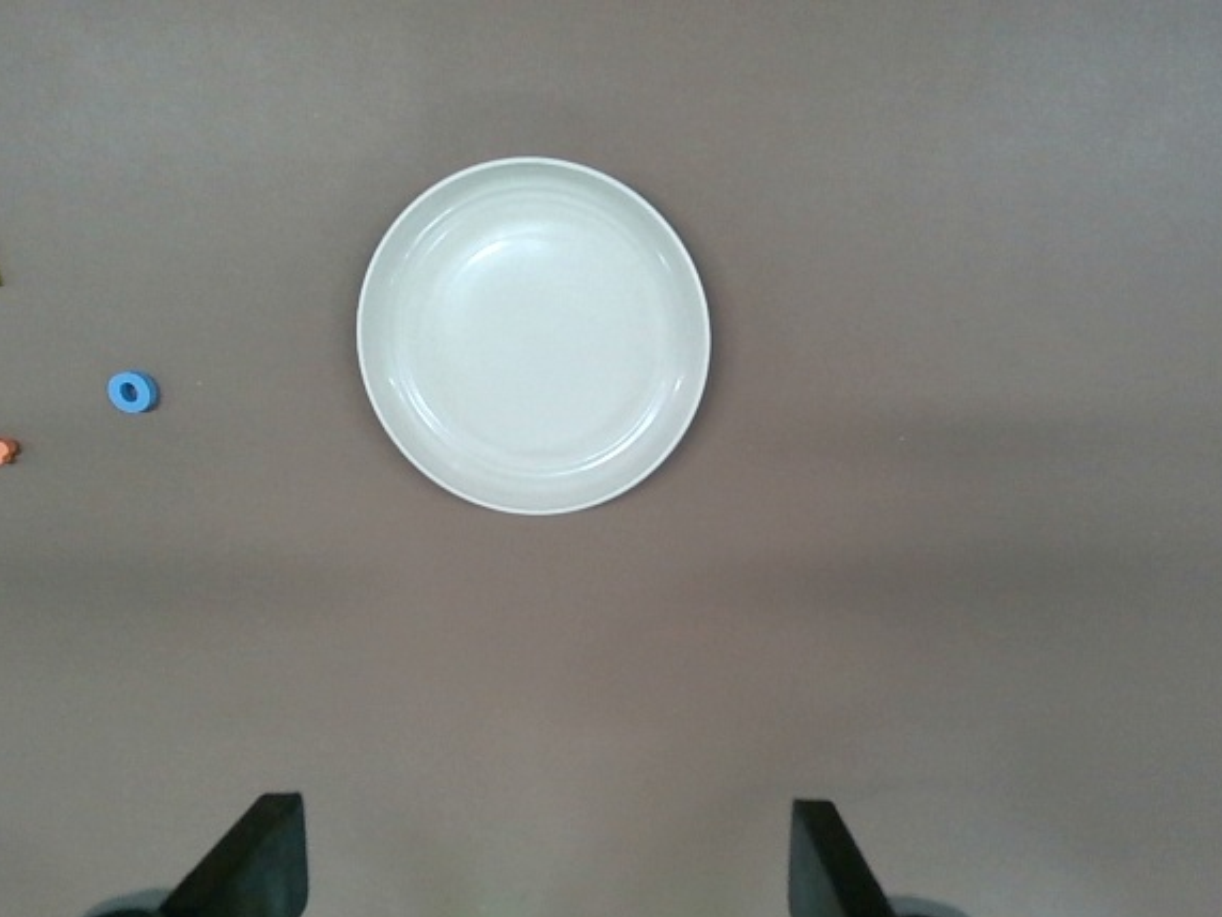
**How wide should I open the fingers to get around the beige plate?
A. 198 mm
B. 419 mm**
A

